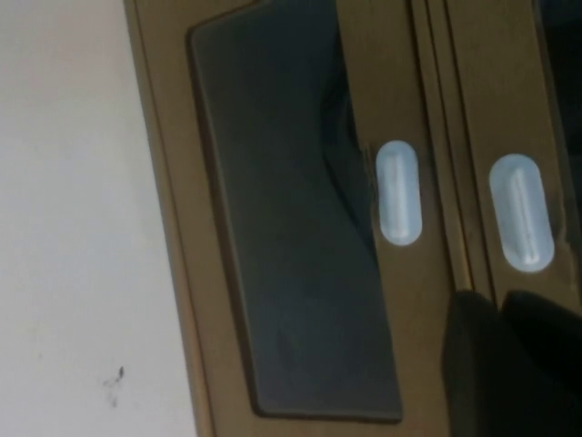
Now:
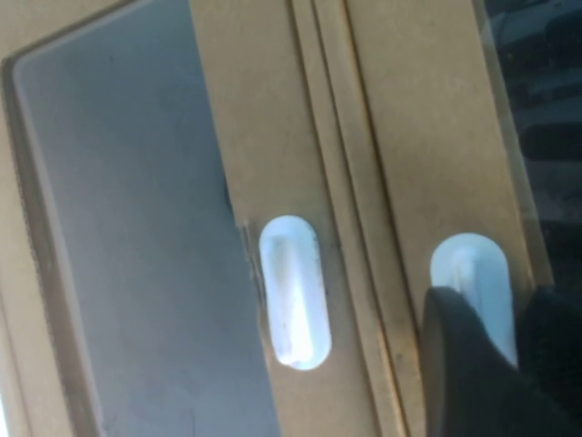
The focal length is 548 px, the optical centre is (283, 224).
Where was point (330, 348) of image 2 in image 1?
[421, 231]
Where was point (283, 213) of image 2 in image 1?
[394, 139]
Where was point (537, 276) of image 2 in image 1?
[563, 183]
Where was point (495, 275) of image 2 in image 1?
[538, 178]
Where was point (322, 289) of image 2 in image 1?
[418, 191]
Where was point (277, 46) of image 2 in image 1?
[398, 25]
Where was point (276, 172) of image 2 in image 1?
[390, 111]
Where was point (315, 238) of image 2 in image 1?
[415, 157]
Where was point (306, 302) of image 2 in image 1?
[407, 199]
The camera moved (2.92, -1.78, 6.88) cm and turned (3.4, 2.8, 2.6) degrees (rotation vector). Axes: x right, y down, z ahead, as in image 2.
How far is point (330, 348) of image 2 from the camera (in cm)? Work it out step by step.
In image 1: (421, 231)
Lens distortion: small
With the camera's turn undone = (421, 231) rotated by (-3.4, -2.8, -2.6) degrees = (394, 258)
Shift in y = 258 − 348 = -90 px
Pixels from centre = 258 − 224 = 34 px
Depth = (focal length × move down − pixels from centre × move ahead) ÷ shift = (548 × (-1.78) − 34 × 6.88) ÷ (-90) = (-975.44 − 233.92) ÷ (-90) = -1209.36 ÷ (-90) = 13.4 cm
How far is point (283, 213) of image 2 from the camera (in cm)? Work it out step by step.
In image 1: (394, 139)
Lens distortion: small
With the camera's turn undone = (394, 139) rotated by (-3.4, -2.8, -2.6) degrees = (362, 168)
Shift in x = 362 − 283 = 79 px
Pixels from centre = 362 − 283 = 79 px
Depth = (focal length × move right − pixels from centre × move ahead) ÷ shift = (548 × 2.92 − 79 × 6.88) ÷ 79 = (1600.16 − 543.52) ÷ 79 = 1056.64 ÷ 79 = 13.4 cm
